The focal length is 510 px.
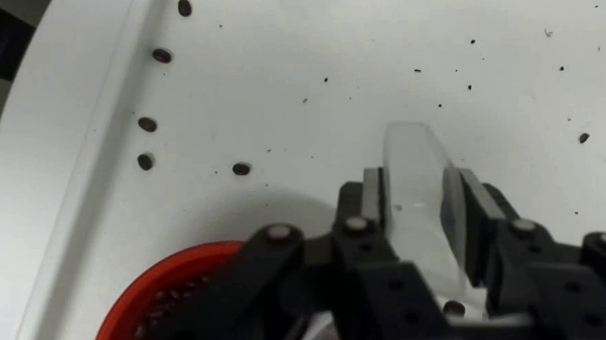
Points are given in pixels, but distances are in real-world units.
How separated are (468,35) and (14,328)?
372mm

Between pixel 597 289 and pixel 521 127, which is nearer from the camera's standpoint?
pixel 597 289

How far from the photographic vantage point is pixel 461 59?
1.178ft

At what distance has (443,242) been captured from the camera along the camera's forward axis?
0.146m

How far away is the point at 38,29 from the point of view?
1.157 feet

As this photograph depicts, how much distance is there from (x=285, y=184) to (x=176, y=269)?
93 millimetres

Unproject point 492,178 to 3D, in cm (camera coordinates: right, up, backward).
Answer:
(13.6, -0.6, -36.0)

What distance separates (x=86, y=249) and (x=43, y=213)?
1.56 inches

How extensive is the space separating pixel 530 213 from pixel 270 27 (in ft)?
0.750

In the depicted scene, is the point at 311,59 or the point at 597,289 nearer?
the point at 597,289

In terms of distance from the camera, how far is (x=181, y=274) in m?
0.318

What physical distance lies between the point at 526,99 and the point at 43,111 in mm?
340

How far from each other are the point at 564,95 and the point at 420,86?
0.107 m

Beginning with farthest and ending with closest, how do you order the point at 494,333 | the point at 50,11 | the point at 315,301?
the point at 50,11 → the point at 315,301 → the point at 494,333

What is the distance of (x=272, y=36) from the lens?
1.161 ft

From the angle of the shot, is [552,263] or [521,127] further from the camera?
[521,127]

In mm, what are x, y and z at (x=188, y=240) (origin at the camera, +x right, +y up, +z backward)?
(-78, -48, -352)

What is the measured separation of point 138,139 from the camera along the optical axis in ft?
1.151

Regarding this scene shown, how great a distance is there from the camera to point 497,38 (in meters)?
0.360

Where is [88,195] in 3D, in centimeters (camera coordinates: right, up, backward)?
(-13.8, -1.6, -33.2)

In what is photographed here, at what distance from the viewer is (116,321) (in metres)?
0.297

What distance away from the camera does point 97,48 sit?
353mm

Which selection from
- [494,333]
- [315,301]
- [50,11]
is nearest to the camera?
[494,333]
